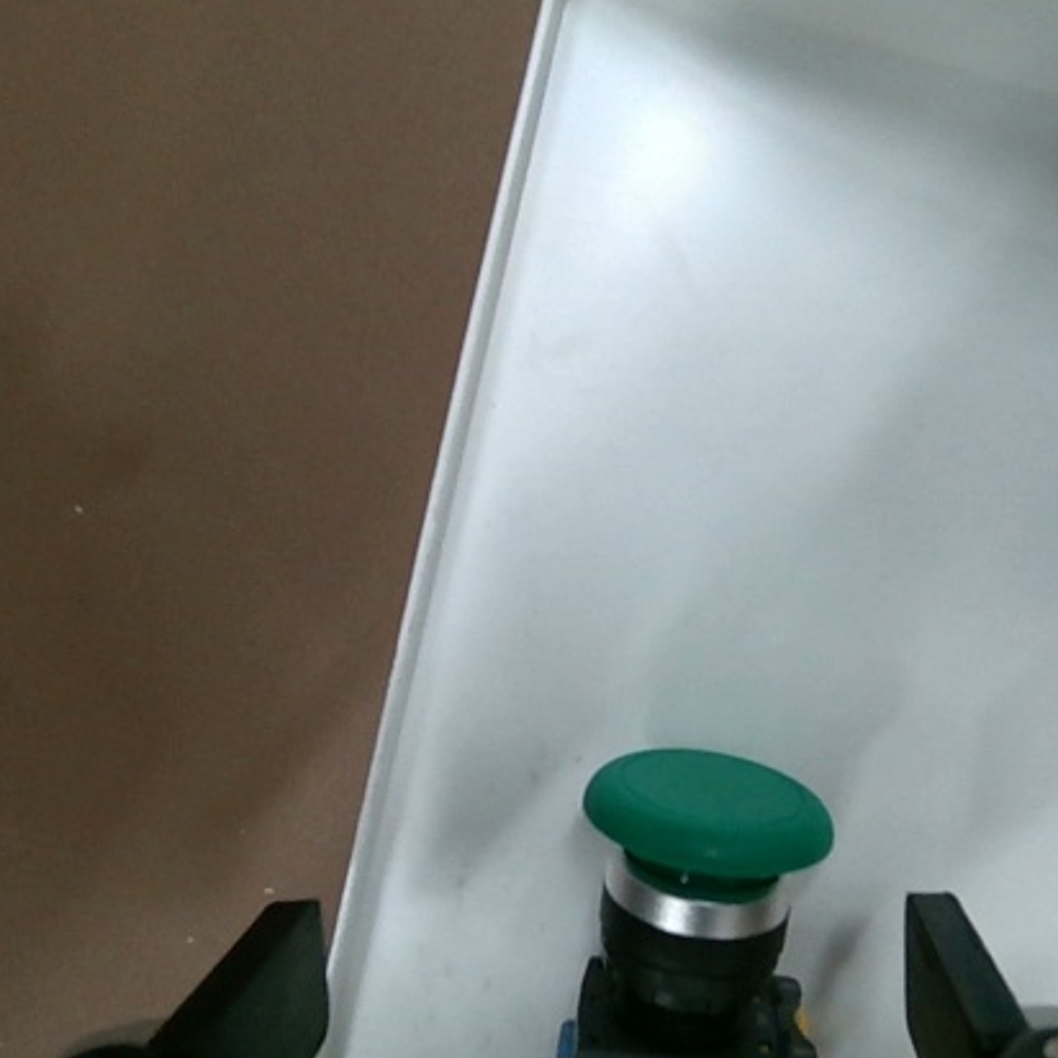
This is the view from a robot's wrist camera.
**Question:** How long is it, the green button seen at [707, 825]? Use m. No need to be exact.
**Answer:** 0.04 metres

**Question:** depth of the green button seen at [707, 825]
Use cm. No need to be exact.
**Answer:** 15 centimetres

